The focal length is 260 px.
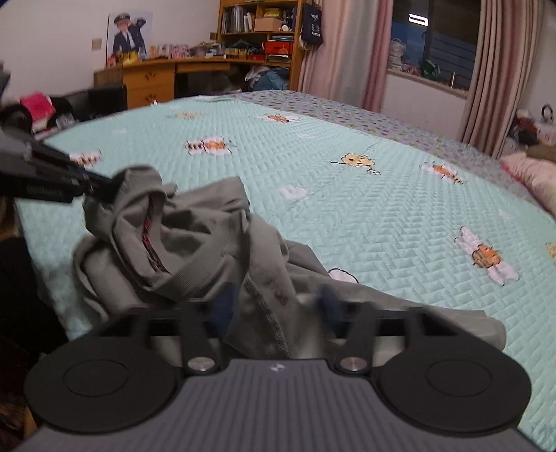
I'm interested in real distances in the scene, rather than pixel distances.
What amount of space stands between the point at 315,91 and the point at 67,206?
2.433 m

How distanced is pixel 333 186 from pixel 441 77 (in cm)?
273.3

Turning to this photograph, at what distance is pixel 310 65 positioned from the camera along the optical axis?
2.152 metres

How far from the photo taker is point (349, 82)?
2084 millimetres

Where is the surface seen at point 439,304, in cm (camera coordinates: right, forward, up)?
(17.1, 23.0, -8.3)

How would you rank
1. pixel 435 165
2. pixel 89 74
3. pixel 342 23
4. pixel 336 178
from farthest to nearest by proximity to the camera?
pixel 342 23, pixel 89 74, pixel 435 165, pixel 336 178

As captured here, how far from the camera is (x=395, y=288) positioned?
0.816ft

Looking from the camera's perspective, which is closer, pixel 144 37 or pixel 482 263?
pixel 482 263

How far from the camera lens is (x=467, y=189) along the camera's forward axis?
55.6cm

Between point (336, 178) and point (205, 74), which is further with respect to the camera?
point (205, 74)

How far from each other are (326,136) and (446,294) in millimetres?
592

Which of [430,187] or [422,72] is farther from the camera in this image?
[422,72]

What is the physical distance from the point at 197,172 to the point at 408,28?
10.532 feet

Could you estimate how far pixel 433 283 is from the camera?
25.8cm

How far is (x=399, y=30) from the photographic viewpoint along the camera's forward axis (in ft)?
6.952

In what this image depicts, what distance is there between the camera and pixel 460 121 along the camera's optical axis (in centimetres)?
179.5

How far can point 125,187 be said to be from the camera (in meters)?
0.195

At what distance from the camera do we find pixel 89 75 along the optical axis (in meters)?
1.325

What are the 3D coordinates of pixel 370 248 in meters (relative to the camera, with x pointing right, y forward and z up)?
(0.110, 0.302, -0.027)

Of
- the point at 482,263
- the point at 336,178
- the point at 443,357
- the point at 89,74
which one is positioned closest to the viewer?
the point at 443,357

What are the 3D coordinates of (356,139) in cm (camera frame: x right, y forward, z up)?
(23.5, 74.3, 26.7)

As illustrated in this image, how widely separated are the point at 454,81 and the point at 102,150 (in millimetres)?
2815

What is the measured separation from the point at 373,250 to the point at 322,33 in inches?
99.30
